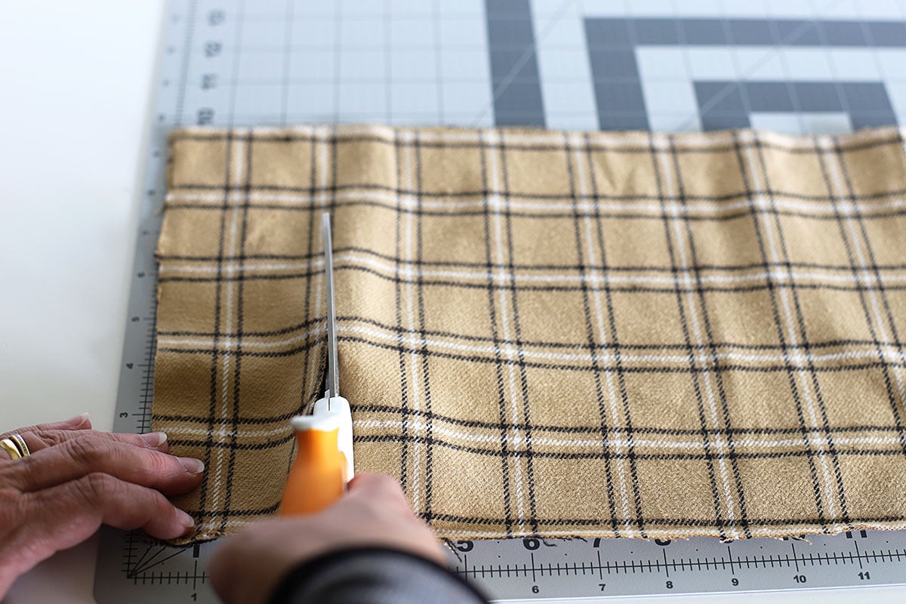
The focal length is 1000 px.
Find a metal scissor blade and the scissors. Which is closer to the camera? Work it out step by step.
Metal scissor blade: at (330, 309), depth ~ 42.7 cm
Scissors: at (322, 426), depth ~ 38.1 cm
Comparison: 38.1 < 42.7
Answer: scissors
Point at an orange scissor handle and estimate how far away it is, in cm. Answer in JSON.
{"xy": [314, 472], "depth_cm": 37.5}
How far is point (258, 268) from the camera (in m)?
0.48
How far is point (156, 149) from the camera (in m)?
0.53
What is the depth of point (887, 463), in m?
0.44
